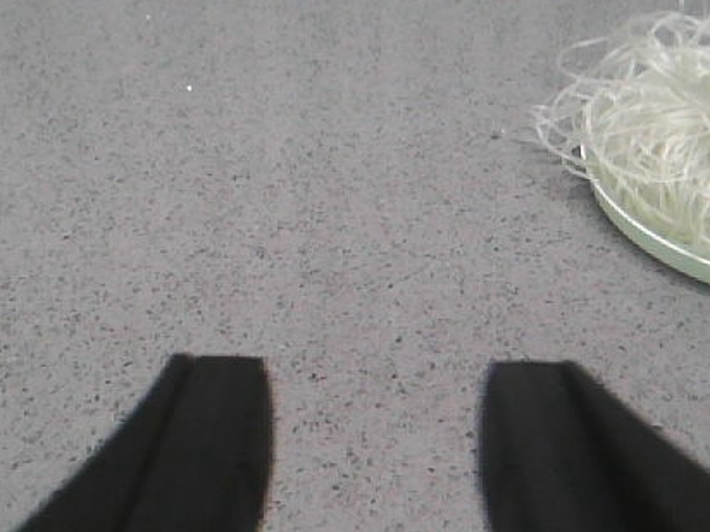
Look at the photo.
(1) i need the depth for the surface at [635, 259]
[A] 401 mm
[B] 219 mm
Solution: A
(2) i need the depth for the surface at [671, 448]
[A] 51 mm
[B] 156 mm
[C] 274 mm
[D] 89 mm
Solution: D
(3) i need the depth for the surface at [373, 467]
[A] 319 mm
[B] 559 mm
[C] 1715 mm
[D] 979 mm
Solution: A
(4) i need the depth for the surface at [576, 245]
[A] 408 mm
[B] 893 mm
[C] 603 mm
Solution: A
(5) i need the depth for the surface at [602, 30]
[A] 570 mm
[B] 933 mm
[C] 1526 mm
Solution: A
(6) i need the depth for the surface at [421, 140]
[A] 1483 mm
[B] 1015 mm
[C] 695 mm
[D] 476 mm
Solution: D
